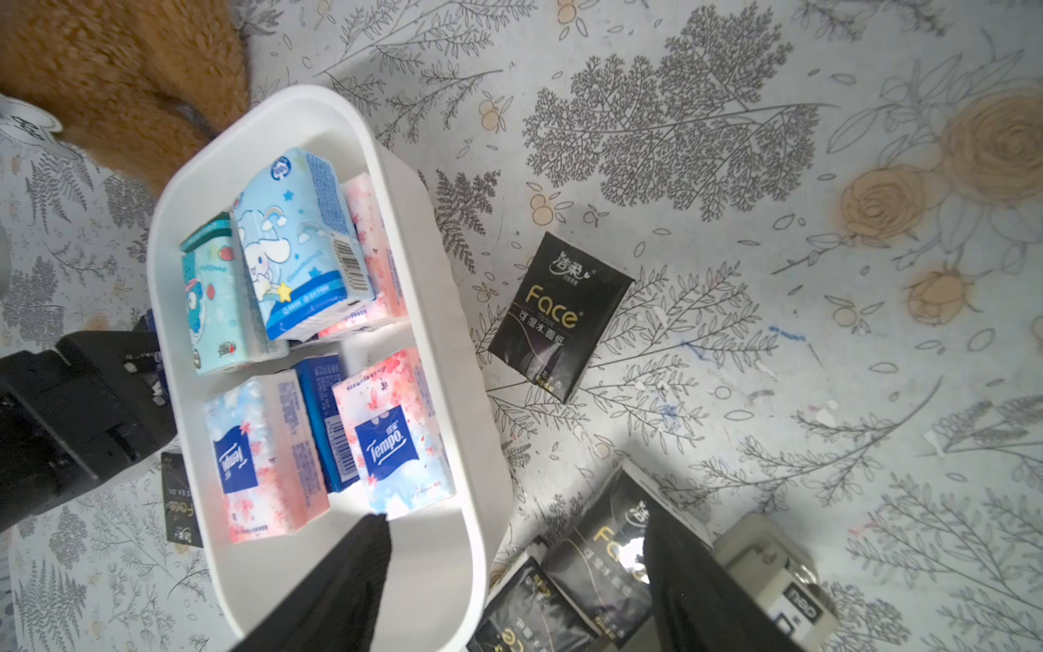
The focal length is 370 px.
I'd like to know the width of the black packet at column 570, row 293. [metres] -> 0.044
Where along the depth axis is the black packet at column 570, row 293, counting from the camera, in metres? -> 0.166
